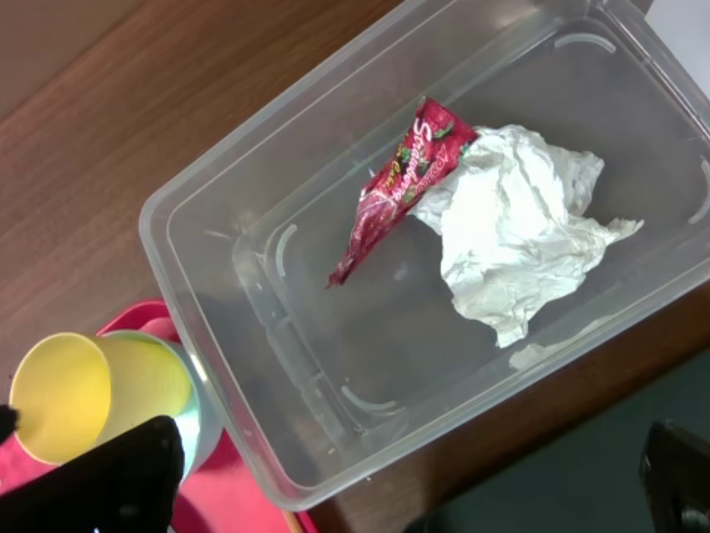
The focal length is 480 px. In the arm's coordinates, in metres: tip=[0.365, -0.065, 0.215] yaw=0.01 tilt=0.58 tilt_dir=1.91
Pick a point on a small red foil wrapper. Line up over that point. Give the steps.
Small red foil wrapper: pixel (440, 135)
Spot straight below the gripper: (483, 358)
Offset right in the image ~ -0.023 m
Offset up in the image ~ 0.137 m
Image right, in the arm's axes = (cos(yaw), sin(yaw)) = (cos(0.01), sin(0.01)) = (1.000, 0.010)
Image up, in the arm's axes = (-sin(yaw), cos(yaw)) = (-0.010, 1.000)
Move = offset right * image right + offset up * image up = -0.023 * (1.000, 0.010) + 0.137 * (-0.010, 1.000) = (-0.024, 0.137) m
Goal = tip + move = (0.365, -0.065) + (-0.024, 0.137) = (0.341, 0.072) m
Distance to move = sqrt((-0.024)**2 + 0.137**2) = 0.139 m
Lined up before moving (within 0.02 m)? 0.139 >= 0.02, so no
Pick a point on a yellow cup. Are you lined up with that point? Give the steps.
Yellow cup: pixel (95, 384)
Spot straight below the gripper: (483, 358)
Offset right in the image ~ -0.224 m
Offset up in the image ~ -0.015 m
Image right, in the arm's axes = (cos(yaw), sin(yaw)) = (cos(0.01), sin(0.01)) = (1.000, 0.010)
Image up, in the arm's axes = (-sin(yaw), cos(yaw)) = (-0.010, 1.000)
Move = offset right * image right + offset up * image up = -0.224 * (1.000, 0.010) + (-0.015) * (-0.010, 1.000) = (-0.224, -0.017) m
Goal = tip + move = (0.365, -0.065) + (-0.224, -0.017) = (0.141, -0.082) m
Distance to move = sqrt((-0.224)**2 + (-0.017)**2) = 0.225 m
Lined up (within 0.02 m)? 0.225 >= 0.02, so no
